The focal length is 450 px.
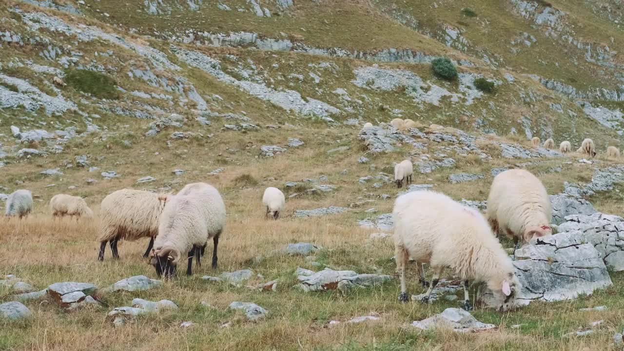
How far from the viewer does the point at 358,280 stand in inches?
348

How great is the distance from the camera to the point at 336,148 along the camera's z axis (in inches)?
1149

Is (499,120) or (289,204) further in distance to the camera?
(499,120)

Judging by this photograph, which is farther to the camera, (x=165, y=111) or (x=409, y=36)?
(x=409, y=36)

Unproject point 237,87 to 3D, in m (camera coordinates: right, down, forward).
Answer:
(-7.76, -9.19, 47.50)

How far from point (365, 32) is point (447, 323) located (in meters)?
64.3

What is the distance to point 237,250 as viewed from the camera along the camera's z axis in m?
12.0

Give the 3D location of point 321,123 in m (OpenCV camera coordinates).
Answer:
(1.01, -5.32, 46.19)

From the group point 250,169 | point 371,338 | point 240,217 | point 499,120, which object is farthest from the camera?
point 499,120

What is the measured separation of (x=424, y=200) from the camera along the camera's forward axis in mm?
8938

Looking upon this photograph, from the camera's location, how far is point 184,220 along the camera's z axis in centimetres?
1026

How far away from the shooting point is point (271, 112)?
44.6m

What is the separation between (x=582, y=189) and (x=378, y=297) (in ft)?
58.6

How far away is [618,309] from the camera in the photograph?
266 inches

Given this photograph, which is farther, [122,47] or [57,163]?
[122,47]

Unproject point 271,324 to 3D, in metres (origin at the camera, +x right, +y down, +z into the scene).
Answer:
(-0.56, 2.06, 6.28)

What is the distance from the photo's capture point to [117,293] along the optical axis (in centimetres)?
774

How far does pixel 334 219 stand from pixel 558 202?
7652mm

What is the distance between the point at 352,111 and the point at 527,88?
1097 inches

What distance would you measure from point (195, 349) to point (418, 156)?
2323 centimetres

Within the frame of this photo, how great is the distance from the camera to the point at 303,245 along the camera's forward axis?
11547 millimetres

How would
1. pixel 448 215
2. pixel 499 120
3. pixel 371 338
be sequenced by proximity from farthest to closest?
1. pixel 499 120
2. pixel 448 215
3. pixel 371 338

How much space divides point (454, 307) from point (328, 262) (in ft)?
12.1
